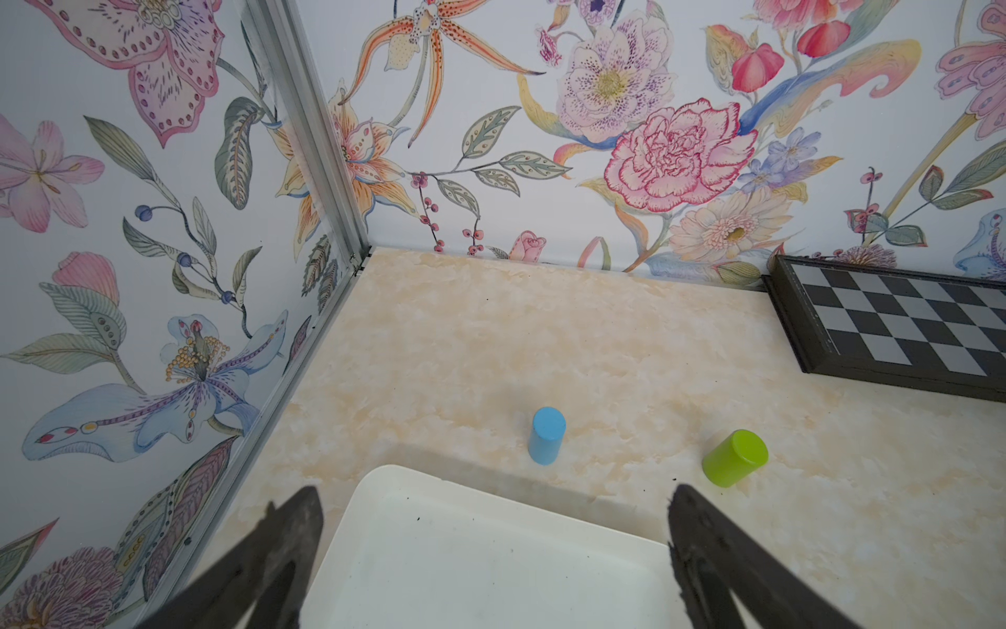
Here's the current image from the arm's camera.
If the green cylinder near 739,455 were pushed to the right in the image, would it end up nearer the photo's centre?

no

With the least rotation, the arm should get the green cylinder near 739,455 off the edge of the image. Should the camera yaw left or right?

left

